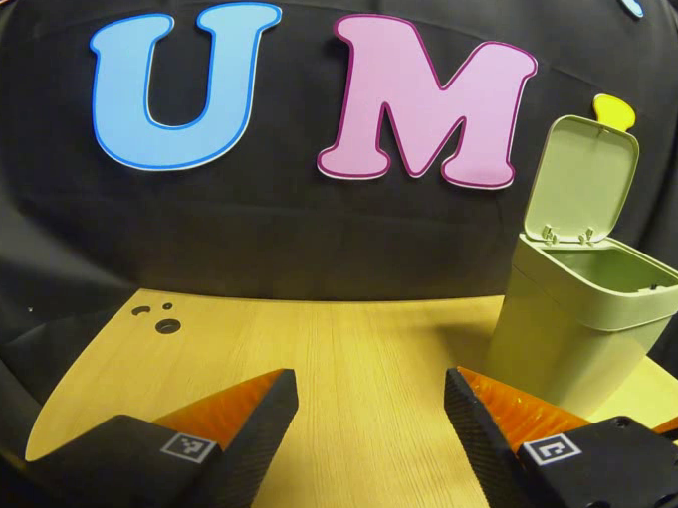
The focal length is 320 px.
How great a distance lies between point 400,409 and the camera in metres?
0.395

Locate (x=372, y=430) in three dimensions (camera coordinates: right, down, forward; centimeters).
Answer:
(3.7, 26.5, 35.8)

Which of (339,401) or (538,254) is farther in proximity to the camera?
(339,401)

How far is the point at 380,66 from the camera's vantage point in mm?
390

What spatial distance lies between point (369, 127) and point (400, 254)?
0.874 ft

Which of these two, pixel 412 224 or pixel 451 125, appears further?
pixel 412 224

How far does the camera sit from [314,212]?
516 millimetres

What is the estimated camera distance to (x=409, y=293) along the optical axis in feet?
2.093

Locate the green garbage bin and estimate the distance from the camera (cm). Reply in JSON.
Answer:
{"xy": [577, 345], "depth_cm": 24.8}

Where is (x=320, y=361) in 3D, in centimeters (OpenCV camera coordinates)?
(-3.3, 19.7, 49.0)

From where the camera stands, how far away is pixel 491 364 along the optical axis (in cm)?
42.5

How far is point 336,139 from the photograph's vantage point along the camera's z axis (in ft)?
1.469

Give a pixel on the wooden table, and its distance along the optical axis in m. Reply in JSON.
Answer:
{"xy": [348, 354], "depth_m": 0.510}

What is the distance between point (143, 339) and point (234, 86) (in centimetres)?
49.2

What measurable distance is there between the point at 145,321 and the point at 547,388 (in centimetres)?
65.5

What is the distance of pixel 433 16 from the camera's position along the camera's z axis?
1.142ft

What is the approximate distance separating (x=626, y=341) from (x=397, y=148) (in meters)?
0.445

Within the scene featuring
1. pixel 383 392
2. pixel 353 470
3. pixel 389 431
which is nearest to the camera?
pixel 353 470

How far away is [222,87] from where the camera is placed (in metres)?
0.372
